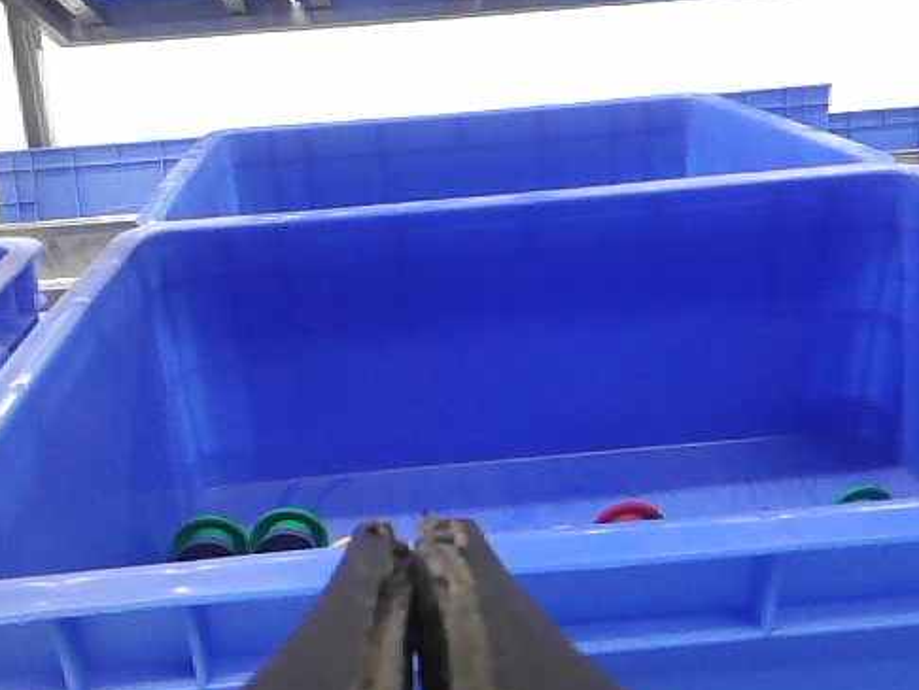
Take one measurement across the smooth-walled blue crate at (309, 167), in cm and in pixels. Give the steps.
Physical size ≈ 43.0 cm
Opposite edges: (168, 178), (810, 128)
Size in the image = √((810 − 168)² + (178 − 128)²) = 644 px
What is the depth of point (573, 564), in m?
0.21
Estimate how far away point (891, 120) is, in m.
1.59
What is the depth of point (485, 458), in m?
0.55
